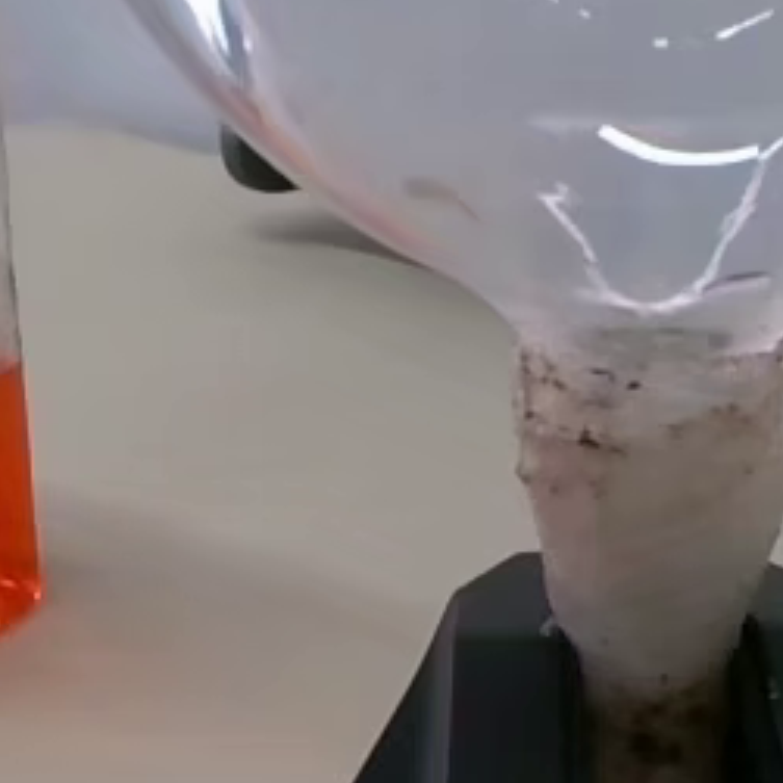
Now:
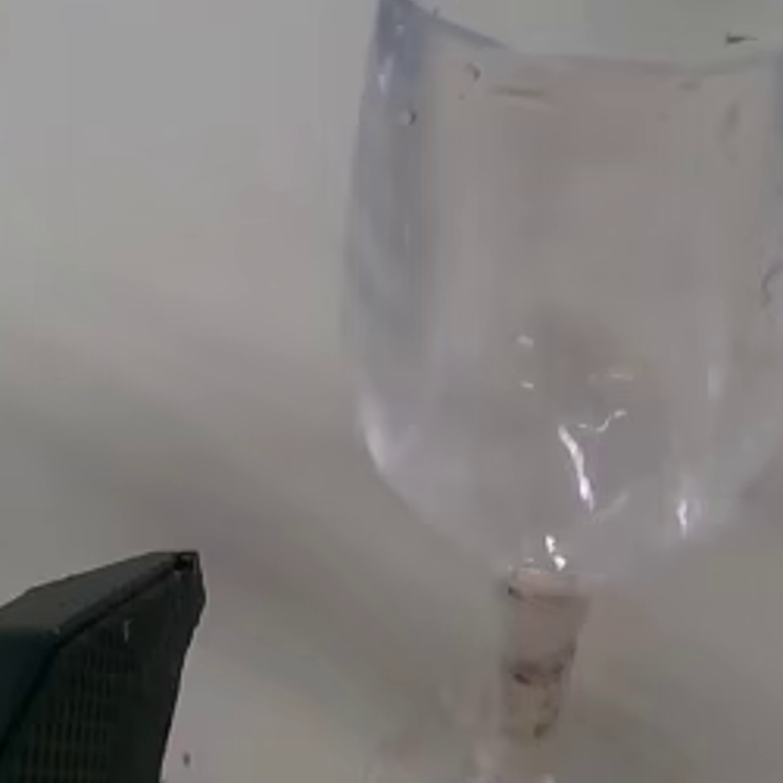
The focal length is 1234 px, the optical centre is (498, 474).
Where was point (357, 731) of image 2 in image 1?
out of view
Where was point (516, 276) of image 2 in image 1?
moved
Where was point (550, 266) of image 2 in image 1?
moved
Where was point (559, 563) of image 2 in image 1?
moved
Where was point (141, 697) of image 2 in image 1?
on the gripper
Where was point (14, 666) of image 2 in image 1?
on the gripper
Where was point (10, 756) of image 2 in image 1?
on the gripper
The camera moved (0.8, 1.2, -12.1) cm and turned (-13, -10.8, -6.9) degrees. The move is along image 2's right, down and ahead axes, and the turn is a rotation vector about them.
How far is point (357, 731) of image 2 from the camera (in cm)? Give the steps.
Same point in image 1: out of view, so can't triangulate
Depth ~ 27.5 cm
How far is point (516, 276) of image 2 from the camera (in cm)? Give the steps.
Same point in image 1: it moved, so can't triangulate
Depth ~ 15.9 cm
